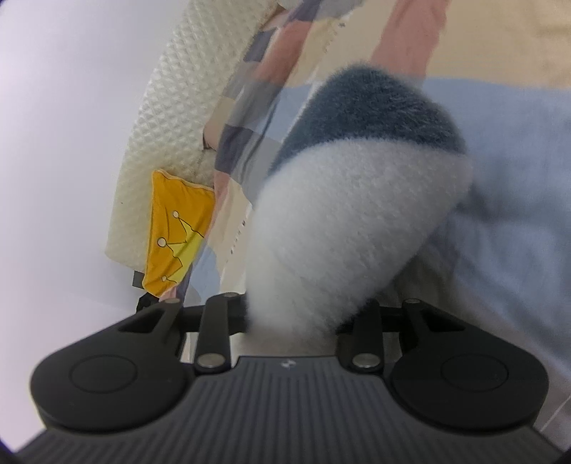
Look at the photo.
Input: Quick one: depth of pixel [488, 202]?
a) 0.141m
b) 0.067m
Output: a)
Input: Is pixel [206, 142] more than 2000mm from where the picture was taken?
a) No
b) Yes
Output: a)
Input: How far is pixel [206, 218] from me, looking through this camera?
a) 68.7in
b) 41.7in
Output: b)
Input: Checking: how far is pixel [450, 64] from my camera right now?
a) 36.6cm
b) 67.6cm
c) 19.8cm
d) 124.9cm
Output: c)
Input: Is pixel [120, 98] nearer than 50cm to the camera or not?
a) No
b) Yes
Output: a)
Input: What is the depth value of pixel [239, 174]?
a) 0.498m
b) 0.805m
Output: b)
